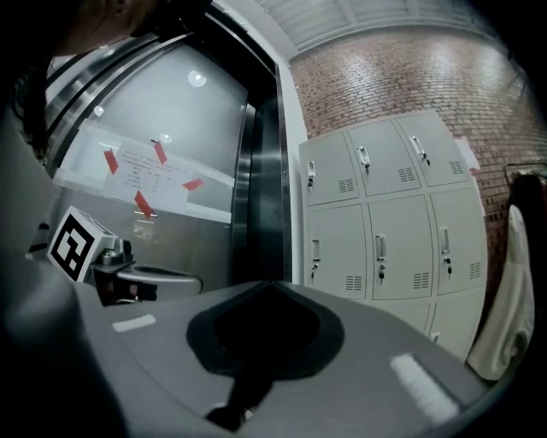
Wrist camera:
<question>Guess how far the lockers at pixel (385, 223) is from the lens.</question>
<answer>approximately 43.9 cm</answer>
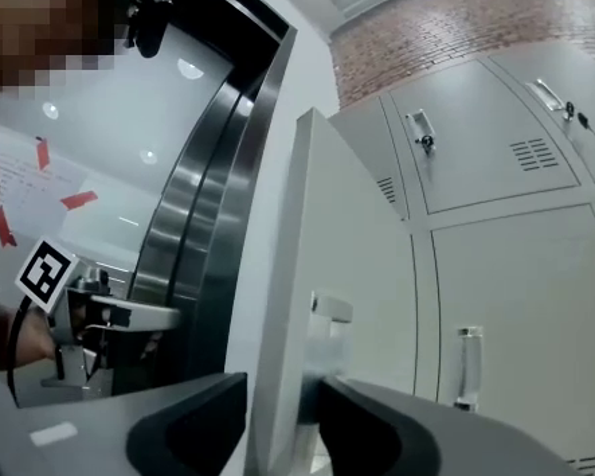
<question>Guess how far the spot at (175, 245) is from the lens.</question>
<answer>approximately 51.0 cm</answer>
